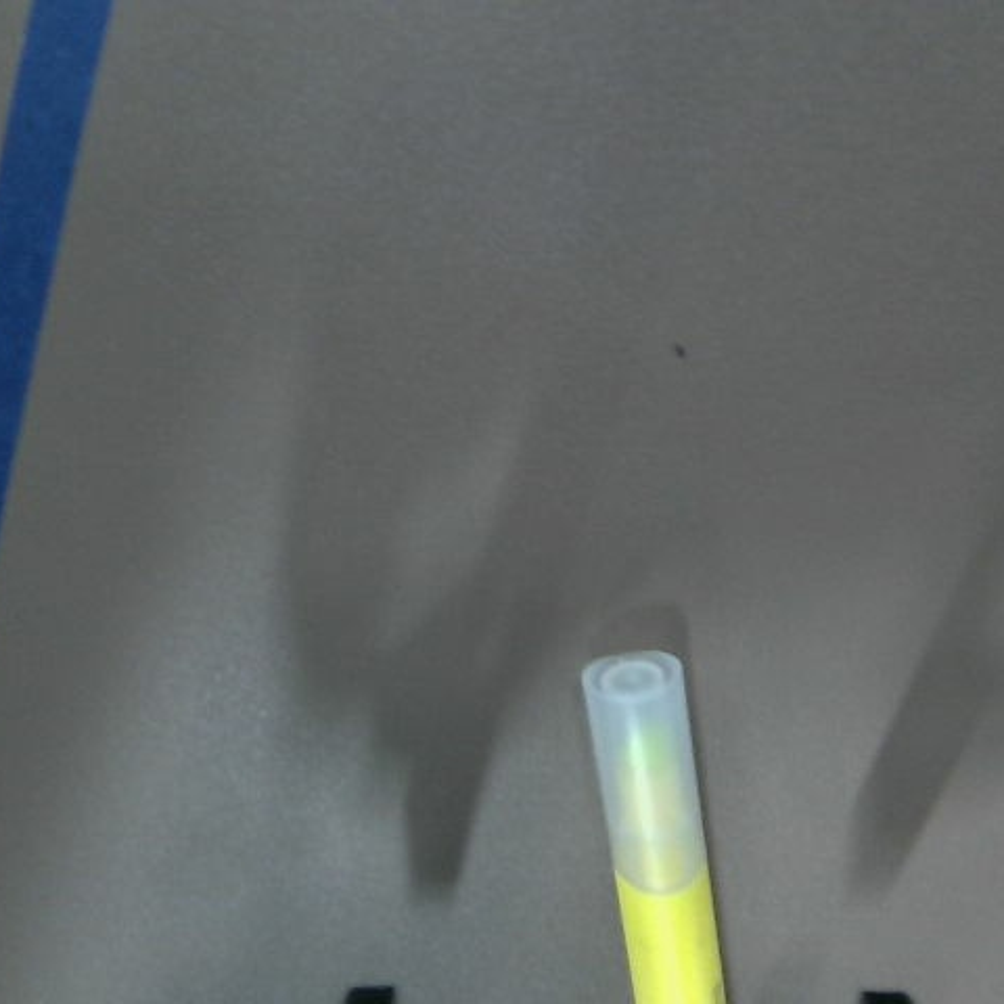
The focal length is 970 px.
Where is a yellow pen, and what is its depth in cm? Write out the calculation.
Location: (636, 689)
Opposite edges: (609, 837), (700, 824)
Span in pixels = √((700 - 609)² + (837 - 824)²) = 92 px
Physical span ≈ 1.5 cm
Distance = focal length · physical span / span in pixels = 970 · 1.5 / 92 = 15.8 cm
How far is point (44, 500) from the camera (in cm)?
14.6
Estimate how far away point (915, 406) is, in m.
0.143
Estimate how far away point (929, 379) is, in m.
0.141
